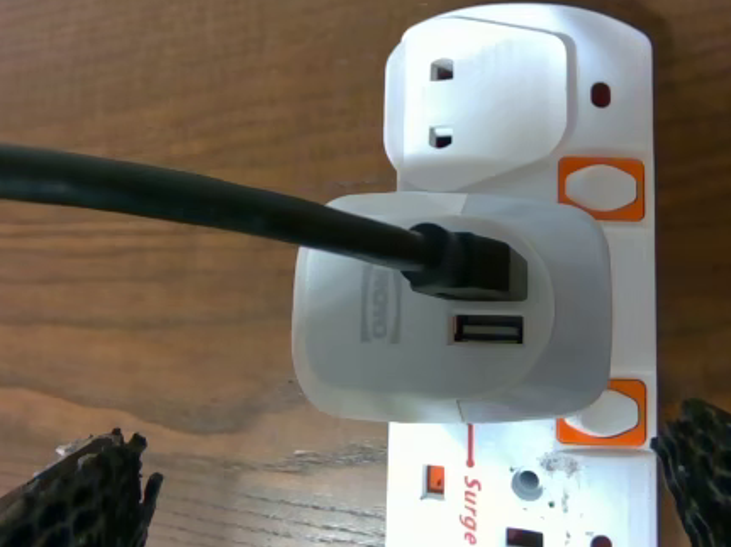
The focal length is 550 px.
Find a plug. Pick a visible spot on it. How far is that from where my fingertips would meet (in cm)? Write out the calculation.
Where the fingertips would meet: at (380, 468), depth ~ 9.5 cm
Plug: at (407, 356), depth ~ 11.0 cm
Forward = object depth - fingertip depth = 11.0 - 9.5 = 1.5 cm
Right of the fingertips ~ 0.5 cm
Down from the fingertips ~ -1.7 cm
Straight-line distance = sqrt(forward**2 + right**2 + down**2) = sqrt(1.5**2 + 0.5**2 + (-1.7)**2) = 2.3 cm
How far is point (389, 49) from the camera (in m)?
0.184
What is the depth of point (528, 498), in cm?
13.2
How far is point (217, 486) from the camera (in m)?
0.189
